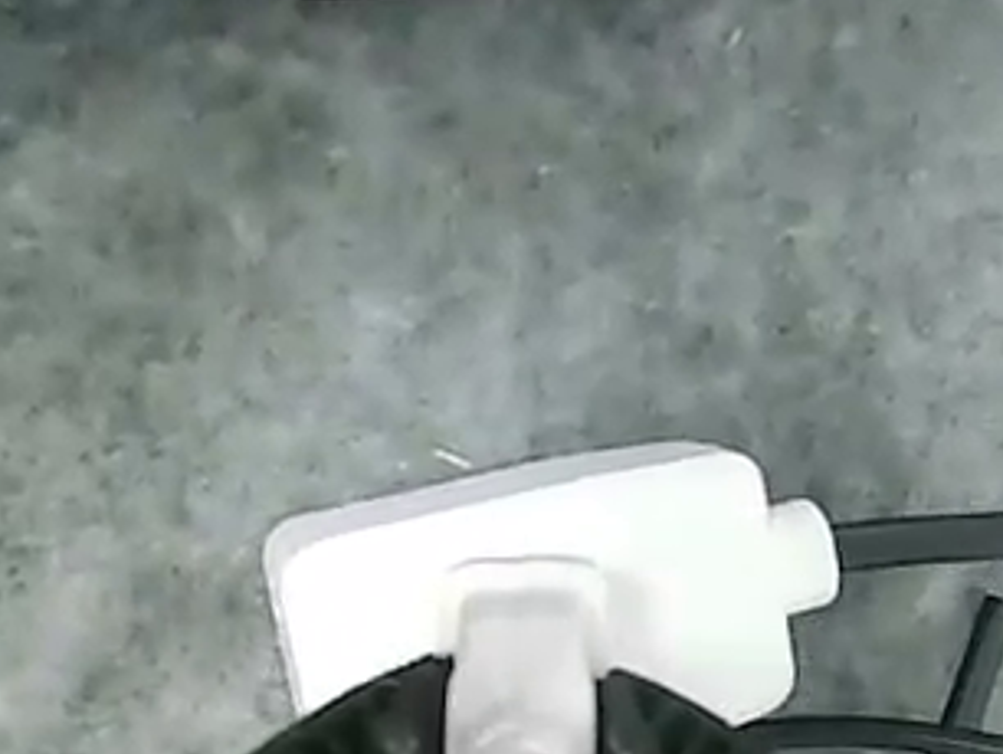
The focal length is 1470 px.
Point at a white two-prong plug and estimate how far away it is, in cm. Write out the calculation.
Position in the image: (522, 650)
Opposite edges: (448, 737), (591, 753)
Size in the image = sqrt((591 - 448)^2 + (753 - 737)^2) = 144 px
Actual size ≈ 1.1 cm
Distance = focal length * actual size / size in the image = 1470 * 1.1 / 144 = 11.2 cm
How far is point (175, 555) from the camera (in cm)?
14.4
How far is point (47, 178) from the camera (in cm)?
13.4
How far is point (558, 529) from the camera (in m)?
0.129
